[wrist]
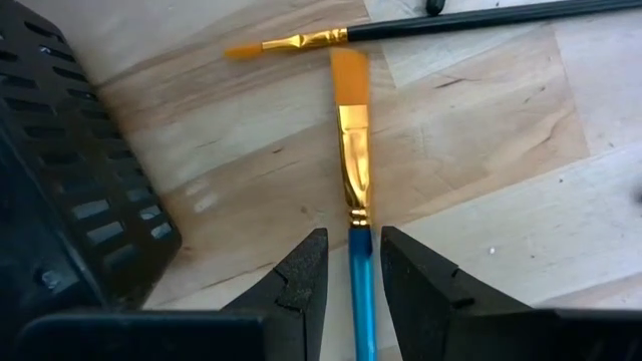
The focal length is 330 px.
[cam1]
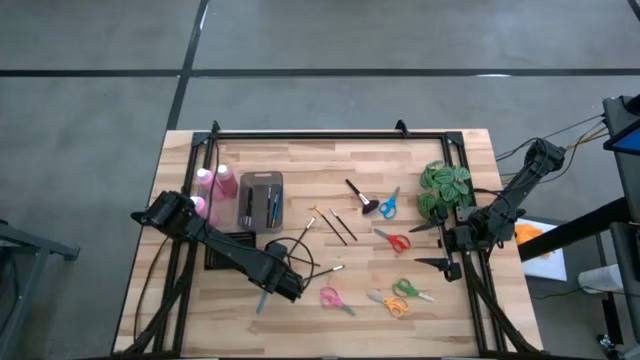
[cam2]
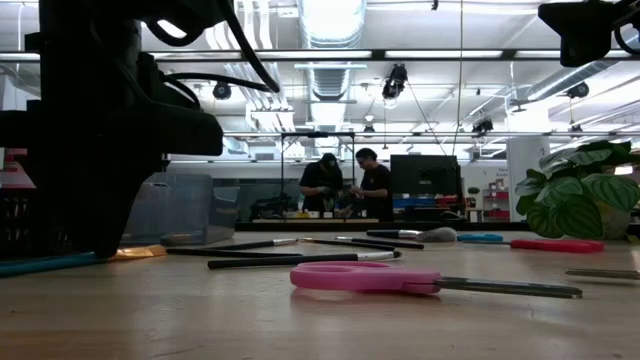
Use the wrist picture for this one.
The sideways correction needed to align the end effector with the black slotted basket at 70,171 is 3 inches left.
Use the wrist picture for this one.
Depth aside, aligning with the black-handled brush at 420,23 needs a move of 1 inch right and 3 inches up.
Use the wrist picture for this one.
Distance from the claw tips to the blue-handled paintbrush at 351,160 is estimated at 1 inch.
